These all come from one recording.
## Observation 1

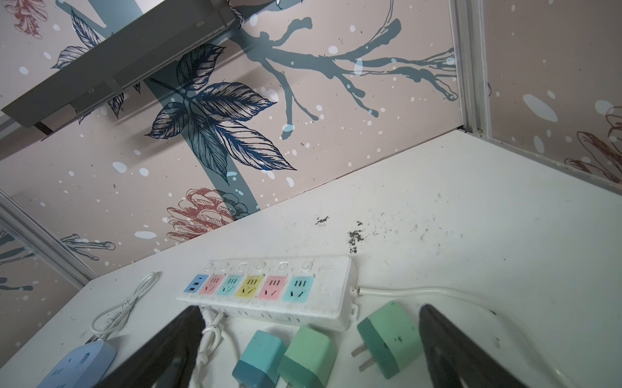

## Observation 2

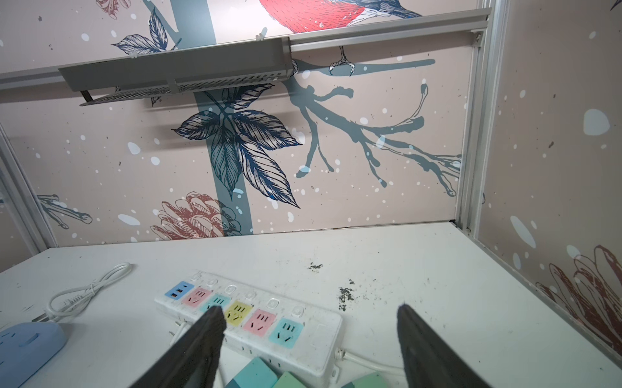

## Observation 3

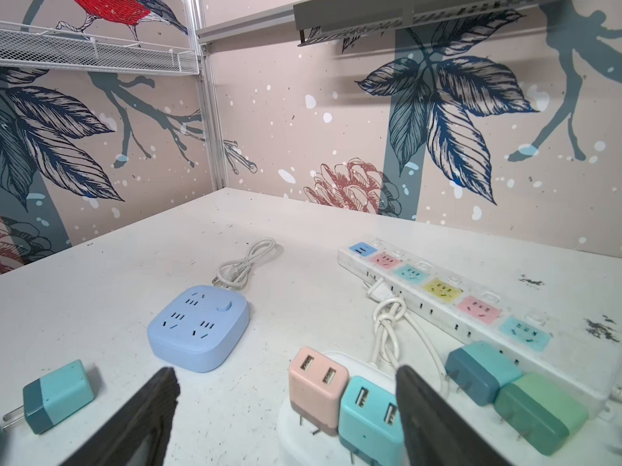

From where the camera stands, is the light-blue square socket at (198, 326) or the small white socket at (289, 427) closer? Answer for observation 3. small white socket
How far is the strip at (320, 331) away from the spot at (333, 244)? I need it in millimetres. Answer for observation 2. 240
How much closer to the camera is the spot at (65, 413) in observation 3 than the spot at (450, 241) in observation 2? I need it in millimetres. 245
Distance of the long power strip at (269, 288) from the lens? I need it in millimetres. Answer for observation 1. 291
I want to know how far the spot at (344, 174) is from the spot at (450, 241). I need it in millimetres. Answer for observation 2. 276
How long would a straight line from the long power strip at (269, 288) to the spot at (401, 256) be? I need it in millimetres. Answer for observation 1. 178
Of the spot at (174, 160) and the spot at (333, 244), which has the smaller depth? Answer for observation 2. spot at (333, 244)
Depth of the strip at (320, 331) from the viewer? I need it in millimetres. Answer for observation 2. 274
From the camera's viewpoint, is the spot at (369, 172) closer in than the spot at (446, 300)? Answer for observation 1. No
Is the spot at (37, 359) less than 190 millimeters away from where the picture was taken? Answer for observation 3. No
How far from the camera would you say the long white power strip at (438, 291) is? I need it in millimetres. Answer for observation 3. 347
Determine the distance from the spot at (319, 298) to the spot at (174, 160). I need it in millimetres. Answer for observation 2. 507
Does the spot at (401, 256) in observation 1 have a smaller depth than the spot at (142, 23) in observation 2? Yes
